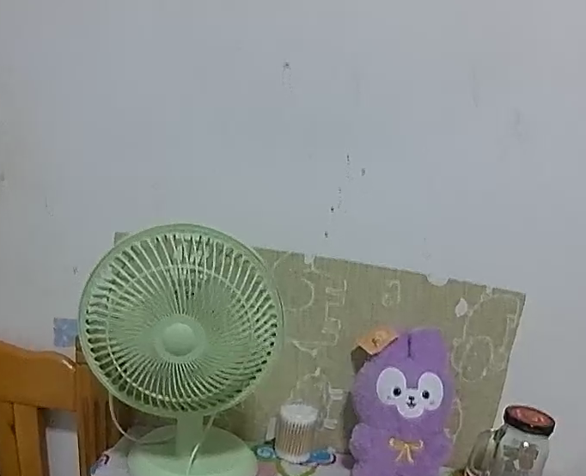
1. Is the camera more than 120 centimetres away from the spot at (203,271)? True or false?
False.
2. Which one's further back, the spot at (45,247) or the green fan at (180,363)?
The spot at (45,247).
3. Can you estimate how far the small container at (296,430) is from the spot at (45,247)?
45.7 centimetres.
